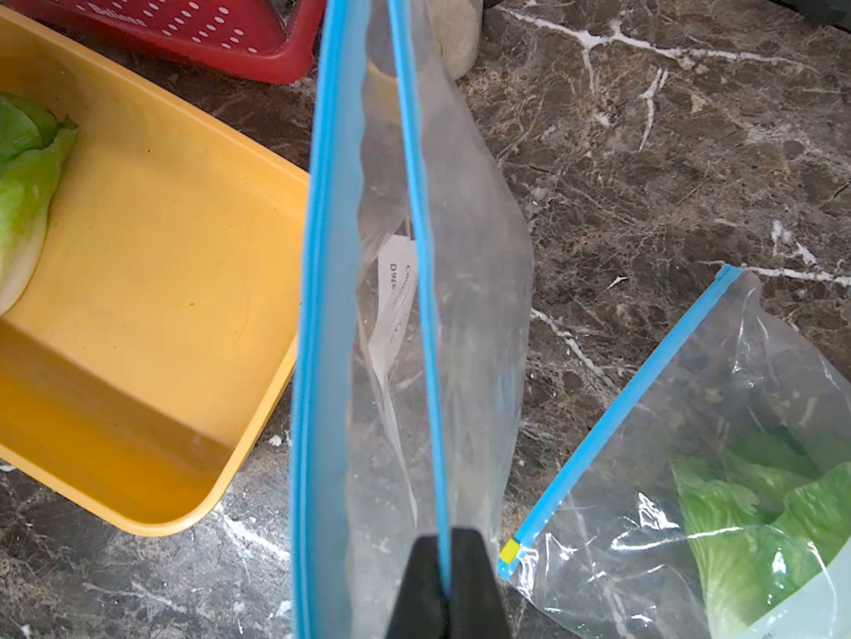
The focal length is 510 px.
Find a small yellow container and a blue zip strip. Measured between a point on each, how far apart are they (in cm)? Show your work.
Small yellow container: pixel (123, 379), depth: about 40.7 cm
Blue zip strip: pixel (669, 347), depth: about 36.4 cm
Gap across the image: about 41.9 cm
Depth gap = 40.7 - 36.4 = 4.3 cm
Total distance = sqrt(gap across the image^2 + depth gap^2) = sqrt(41.9^2 + 4.3^2) = 42.1 cm
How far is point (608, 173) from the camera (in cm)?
42.2
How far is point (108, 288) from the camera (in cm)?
41.4
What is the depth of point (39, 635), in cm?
39.1
